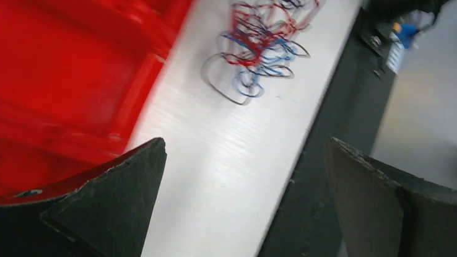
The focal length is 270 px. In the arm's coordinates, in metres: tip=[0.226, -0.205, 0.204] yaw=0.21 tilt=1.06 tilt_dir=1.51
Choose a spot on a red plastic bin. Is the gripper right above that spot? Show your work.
Red plastic bin: at (78, 37)
Where the gripper would land: (180, 144)
Offset right in the image ≈ -0.113 m
Offset up in the image ≈ 0.111 m
Image right, in the arm's axes = (cos(yaw), sin(yaw)) = (cos(0.21), sin(0.21)) = (0.978, 0.208)
Image up, in the arm's axes = (-sin(yaw), cos(yaw)) = (-0.208, 0.978)
Move = offset right · image right + offset up · image up = -0.113 · (0.978, 0.208) + 0.111 · (-0.208, 0.978) = (-0.134, 0.085) m
New position = tip + move = (0.226, -0.205) + (-0.134, 0.085) = (0.092, -0.120) m
Length of the move = √((-0.134)² + 0.085²) = 0.159 m
Lined up (within 0.02 m)? 0.159 ≥ 0.02, so no
